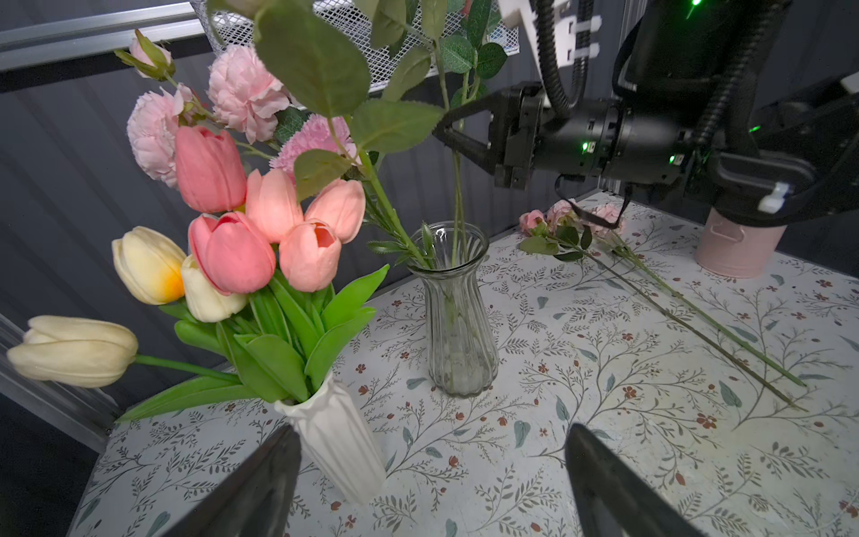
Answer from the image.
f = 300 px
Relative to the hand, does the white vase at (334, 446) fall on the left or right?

left

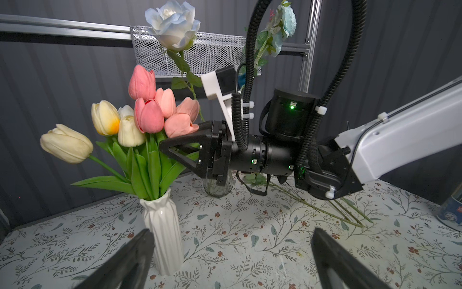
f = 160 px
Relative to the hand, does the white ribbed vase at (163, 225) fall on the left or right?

left

